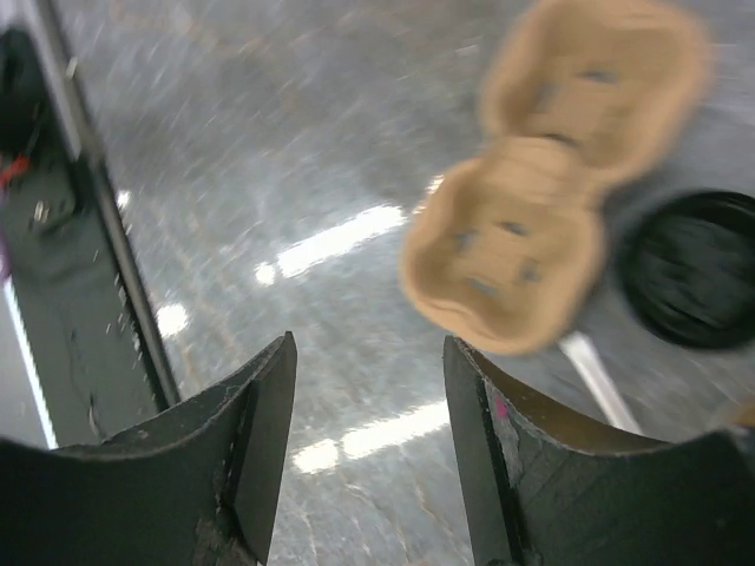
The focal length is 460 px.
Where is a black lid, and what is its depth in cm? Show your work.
Position in the image: (688, 260)
Opposite edges: (686, 196), (686, 346)
Apparent size = 346 − 196 = 150 px
Physical size ≈ 8.5 cm
Distance = focal length × physical size / apparent size = 460 × 8.5 / 150 = 26.1 cm
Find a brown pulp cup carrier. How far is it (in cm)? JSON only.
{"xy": [596, 81], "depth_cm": 29.8}
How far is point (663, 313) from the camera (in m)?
0.268
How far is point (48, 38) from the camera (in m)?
0.427
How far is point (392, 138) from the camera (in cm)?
33.7
